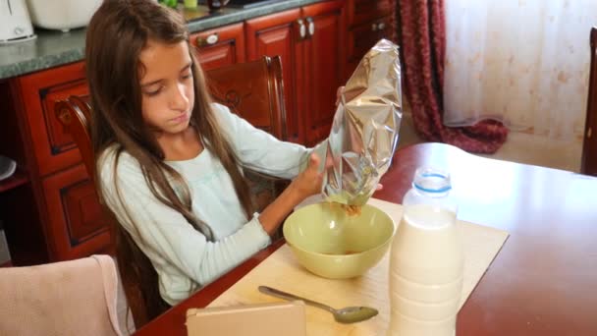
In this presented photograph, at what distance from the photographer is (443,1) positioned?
288 cm

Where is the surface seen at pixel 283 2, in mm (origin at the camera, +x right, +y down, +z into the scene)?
(-58, -634, 2375)

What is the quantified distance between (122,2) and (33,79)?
2.64 feet

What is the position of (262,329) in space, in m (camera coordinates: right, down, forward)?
(-0.04, 0.18, 0.69)

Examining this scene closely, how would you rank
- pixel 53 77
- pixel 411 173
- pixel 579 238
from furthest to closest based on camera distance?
pixel 53 77 → pixel 411 173 → pixel 579 238

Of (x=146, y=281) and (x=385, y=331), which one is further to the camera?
(x=146, y=281)

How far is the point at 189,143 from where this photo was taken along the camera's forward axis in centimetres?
115

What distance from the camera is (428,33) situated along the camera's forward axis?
9.47 ft

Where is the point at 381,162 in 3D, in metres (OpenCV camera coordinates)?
(0.11, -0.01, 0.86)

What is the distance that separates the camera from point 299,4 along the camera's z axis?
2439mm

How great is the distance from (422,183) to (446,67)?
95.3 inches

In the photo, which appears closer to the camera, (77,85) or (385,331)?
(385,331)

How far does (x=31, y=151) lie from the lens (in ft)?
5.75

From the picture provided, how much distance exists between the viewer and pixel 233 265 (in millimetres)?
937

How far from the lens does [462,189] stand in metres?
1.08

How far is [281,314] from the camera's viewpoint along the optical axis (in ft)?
2.27

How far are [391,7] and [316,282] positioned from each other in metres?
2.29

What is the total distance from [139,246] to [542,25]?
7.44 ft

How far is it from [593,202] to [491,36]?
6.51 ft

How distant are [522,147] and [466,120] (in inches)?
11.6

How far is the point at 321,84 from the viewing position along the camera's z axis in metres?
2.75

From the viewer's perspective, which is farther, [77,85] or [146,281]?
[77,85]

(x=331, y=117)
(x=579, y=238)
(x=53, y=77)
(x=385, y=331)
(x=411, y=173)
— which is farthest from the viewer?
(x=331, y=117)
